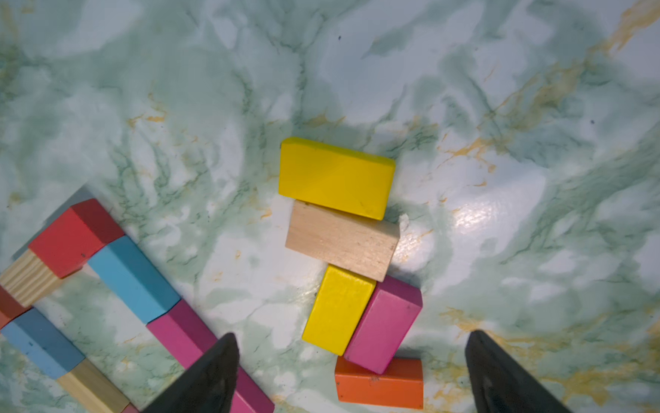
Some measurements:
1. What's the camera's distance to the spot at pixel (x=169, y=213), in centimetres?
17.2 centimetres.
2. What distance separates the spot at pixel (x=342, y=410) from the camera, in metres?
0.208 metres.
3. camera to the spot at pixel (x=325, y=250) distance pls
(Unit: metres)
0.143 metres.
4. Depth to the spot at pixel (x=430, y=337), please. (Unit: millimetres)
166 millimetres.
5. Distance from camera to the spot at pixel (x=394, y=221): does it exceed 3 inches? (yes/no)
Yes.
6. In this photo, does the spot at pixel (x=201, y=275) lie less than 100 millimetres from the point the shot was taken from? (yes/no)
No.
